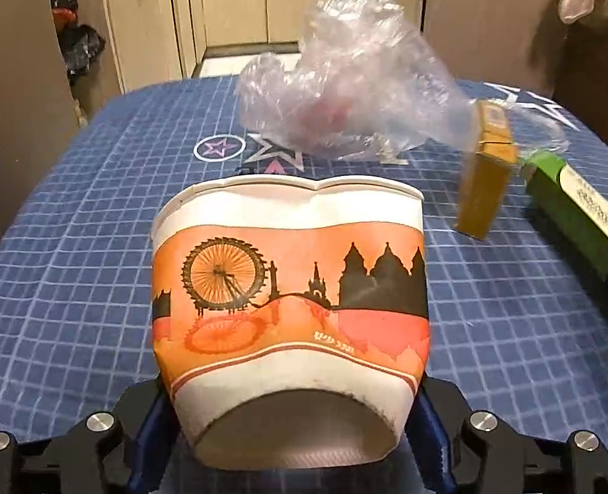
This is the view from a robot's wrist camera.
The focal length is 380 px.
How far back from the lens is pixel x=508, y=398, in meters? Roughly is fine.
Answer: Roughly 0.14 meters.
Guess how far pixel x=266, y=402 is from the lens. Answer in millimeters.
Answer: 80 millimeters.
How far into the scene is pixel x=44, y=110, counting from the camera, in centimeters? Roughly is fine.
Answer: I'd estimate 44 centimeters.
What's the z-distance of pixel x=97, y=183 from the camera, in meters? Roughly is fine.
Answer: 0.26 meters, roughly.
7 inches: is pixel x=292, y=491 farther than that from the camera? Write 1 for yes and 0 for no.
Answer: 0
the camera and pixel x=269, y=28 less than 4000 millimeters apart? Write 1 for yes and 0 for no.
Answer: 1
